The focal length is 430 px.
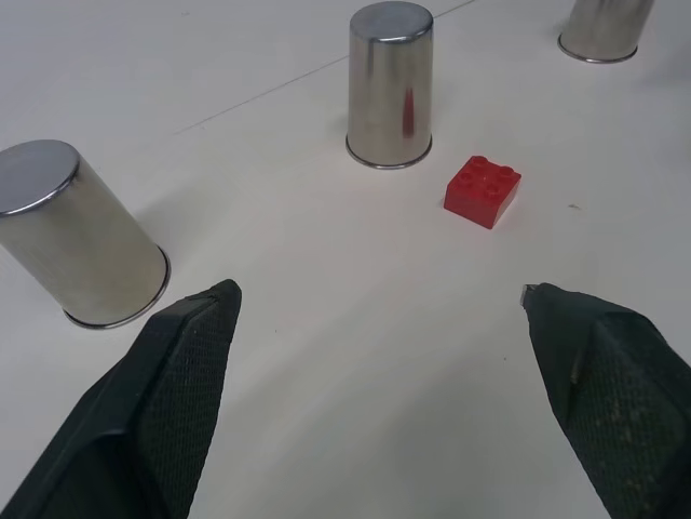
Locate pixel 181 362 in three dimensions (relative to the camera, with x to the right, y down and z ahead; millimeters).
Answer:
(-26, 16, 68)

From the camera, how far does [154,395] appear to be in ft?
0.198

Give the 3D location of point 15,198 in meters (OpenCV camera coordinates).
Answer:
(-0.134, -0.025, 0.170)

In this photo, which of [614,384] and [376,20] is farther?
[376,20]

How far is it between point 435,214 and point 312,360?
0.112 m

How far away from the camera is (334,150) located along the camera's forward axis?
287 millimetres

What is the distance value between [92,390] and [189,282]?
0.587 ft

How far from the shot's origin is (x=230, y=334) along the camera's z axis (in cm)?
9.6

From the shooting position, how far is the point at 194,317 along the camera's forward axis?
75mm

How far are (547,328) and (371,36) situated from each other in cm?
18.7

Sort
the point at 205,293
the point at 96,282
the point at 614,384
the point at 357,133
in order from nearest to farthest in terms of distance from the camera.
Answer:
the point at 614,384 → the point at 205,293 → the point at 96,282 → the point at 357,133

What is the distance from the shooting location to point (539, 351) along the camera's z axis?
3.60 inches

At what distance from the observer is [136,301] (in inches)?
8.78

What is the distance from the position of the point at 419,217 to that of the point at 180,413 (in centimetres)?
19.8

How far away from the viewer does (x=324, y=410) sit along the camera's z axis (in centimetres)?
17.6

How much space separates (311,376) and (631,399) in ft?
0.465

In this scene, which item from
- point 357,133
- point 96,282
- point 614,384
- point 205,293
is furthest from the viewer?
point 357,133

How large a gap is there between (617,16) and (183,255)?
34.5 centimetres

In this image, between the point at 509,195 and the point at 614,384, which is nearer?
the point at 614,384

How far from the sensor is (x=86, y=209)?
185mm

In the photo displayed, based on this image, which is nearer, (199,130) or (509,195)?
(509,195)

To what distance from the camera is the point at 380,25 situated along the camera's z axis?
0.225 meters

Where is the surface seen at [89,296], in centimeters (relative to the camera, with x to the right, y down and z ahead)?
(-12.6, 1.8, 20.7)
